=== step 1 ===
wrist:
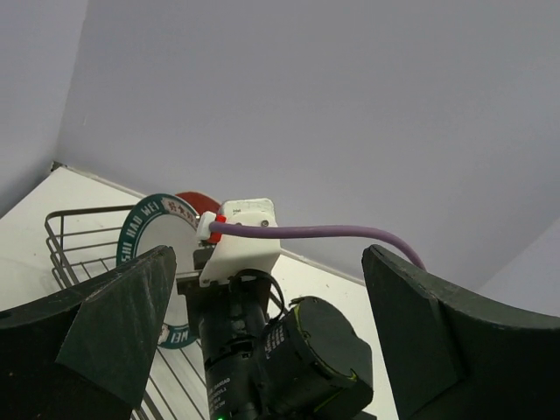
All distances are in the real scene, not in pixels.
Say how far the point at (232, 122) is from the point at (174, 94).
Just about 12.4cm.
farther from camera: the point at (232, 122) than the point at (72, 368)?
yes
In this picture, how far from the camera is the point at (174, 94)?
About 67.3cm from the camera.
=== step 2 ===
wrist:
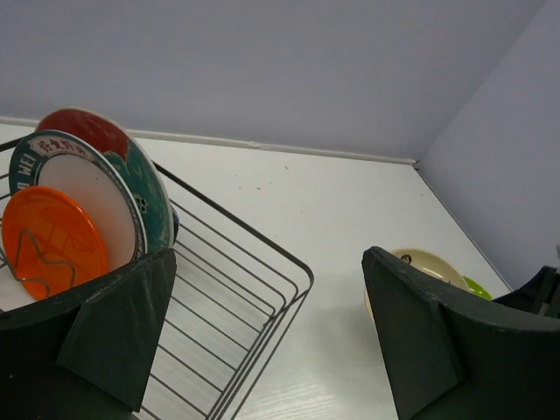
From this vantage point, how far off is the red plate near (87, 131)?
34.1cm or so.
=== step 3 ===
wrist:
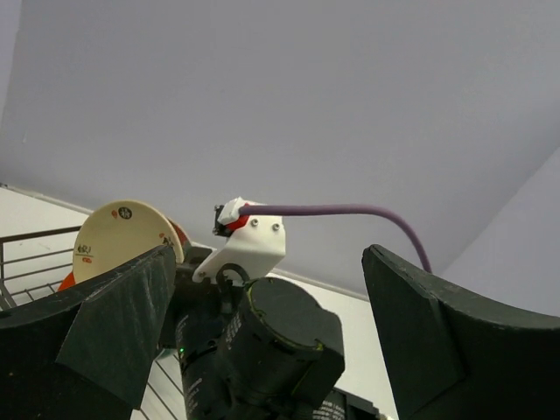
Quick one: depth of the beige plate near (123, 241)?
39.7cm.
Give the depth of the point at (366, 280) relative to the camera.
Roughly 15.0cm from the viewpoint.
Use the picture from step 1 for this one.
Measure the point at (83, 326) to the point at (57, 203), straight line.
Around 64.4cm, point to point.
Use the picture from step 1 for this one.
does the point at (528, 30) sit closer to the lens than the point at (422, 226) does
yes
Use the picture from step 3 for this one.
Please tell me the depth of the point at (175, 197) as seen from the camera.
Around 77.8cm.
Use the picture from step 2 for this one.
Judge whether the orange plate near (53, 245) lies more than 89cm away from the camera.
no
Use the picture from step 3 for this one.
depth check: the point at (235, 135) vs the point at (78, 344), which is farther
The point at (235, 135) is further.
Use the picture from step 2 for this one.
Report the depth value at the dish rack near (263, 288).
53.1cm, roughly.
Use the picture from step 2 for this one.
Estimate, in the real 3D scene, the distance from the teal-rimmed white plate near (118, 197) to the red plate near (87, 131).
Best guess: 7.1cm.
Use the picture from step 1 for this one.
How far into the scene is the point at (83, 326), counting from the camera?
Estimated at 8.1cm.
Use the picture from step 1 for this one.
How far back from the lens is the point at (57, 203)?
Around 61.4cm.
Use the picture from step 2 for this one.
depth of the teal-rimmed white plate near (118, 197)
The depth is 35.1cm.
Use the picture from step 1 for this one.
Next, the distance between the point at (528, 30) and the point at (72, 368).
Estimated: 87.0cm.
